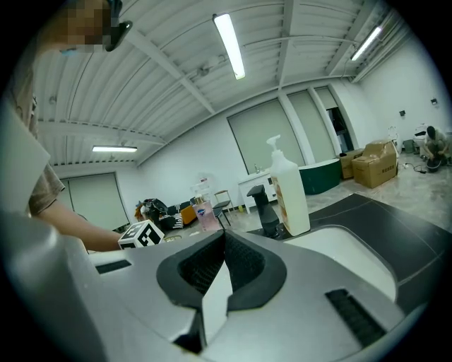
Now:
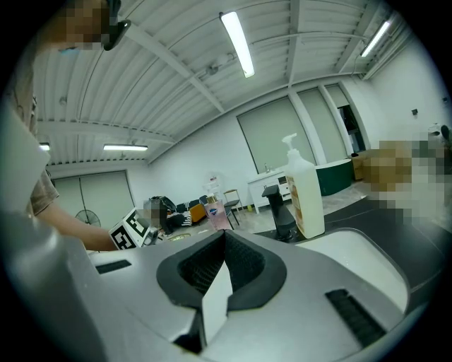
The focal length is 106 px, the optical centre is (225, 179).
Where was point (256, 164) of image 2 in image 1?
[246, 165]
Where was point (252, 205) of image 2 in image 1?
[243, 205]
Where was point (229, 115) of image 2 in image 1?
[220, 116]
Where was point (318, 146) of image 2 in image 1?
[306, 146]
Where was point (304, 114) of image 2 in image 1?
[293, 115]
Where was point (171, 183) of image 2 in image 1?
[161, 185]
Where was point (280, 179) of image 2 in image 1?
[269, 179]
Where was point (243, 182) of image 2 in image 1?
[233, 183]
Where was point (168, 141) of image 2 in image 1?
[158, 142]
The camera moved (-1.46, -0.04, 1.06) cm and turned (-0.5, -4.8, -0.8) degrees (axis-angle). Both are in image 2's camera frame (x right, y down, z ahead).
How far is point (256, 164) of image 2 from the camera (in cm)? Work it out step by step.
Same point in image 1: (246, 165)
Lens distortion: small
Corrected for the turn = (246, 165) rotated by (0.5, 4.8, 0.8) degrees = (256, 164)
Parallax in x = 256 - 256 = 0 px, too small to triangulate
Depth by eye: about 273.8 cm
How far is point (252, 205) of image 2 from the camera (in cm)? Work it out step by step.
Same point in image 1: (243, 205)
Lens distortion: small
Corrected for the turn = (243, 205) rotated by (0.5, 4.8, 0.8) degrees = (252, 205)
Parallax in x = 252 - 252 = 0 px, too small to triangulate
Depth by eye: about 281.4 cm
